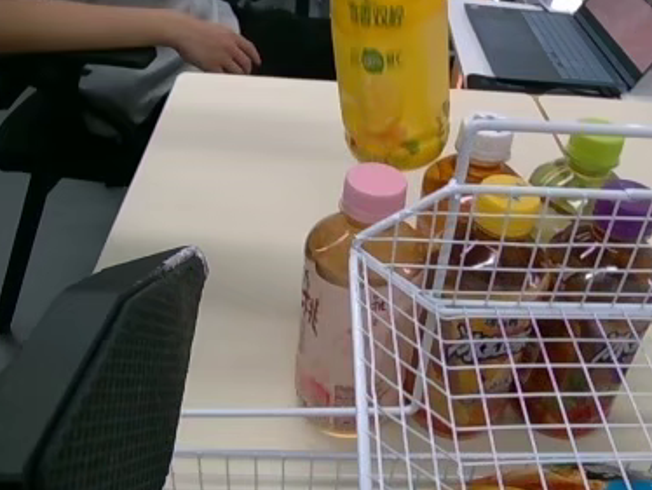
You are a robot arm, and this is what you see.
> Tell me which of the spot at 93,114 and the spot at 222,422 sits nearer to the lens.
The spot at 222,422 is the nearer one.
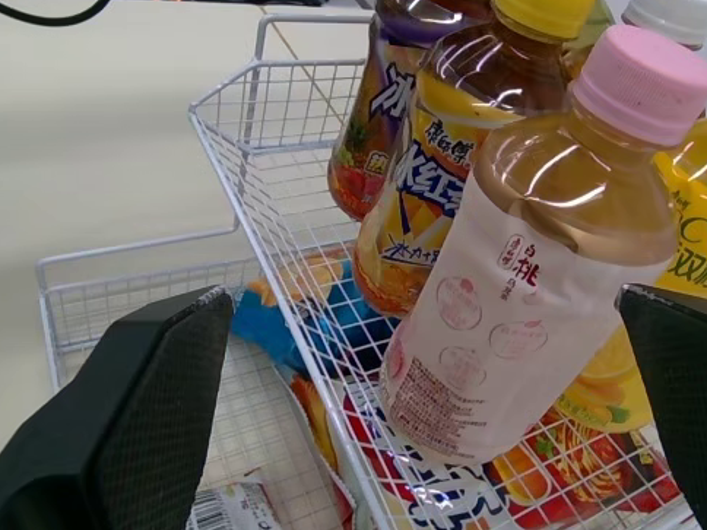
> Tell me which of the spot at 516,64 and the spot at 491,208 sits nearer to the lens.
The spot at 491,208 is the nearer one.
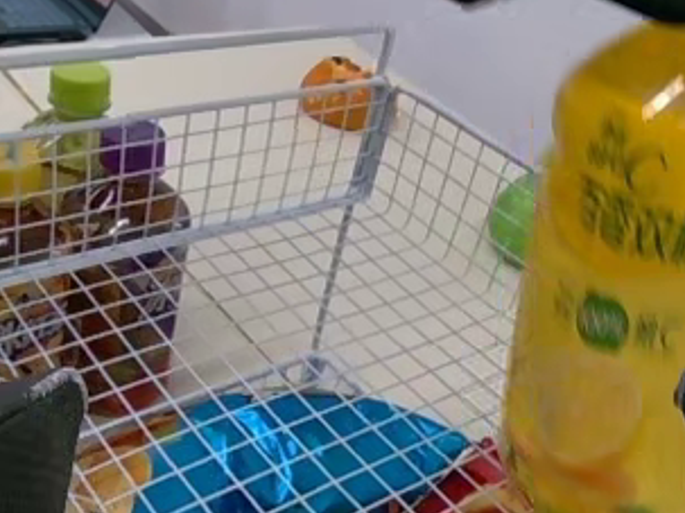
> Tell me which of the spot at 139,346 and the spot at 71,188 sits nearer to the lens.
The spot at 71,188 is the nearer one.
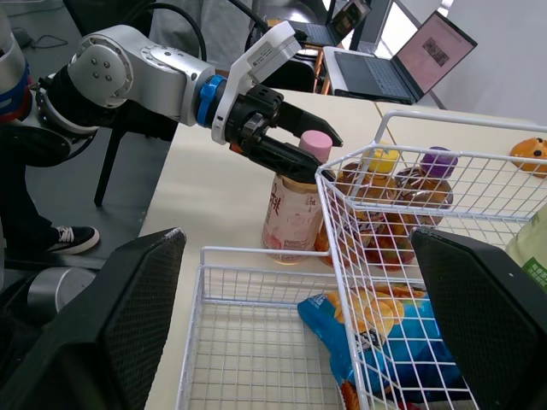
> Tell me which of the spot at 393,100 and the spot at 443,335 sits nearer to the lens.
The spot at 443,335 is the nearer one.
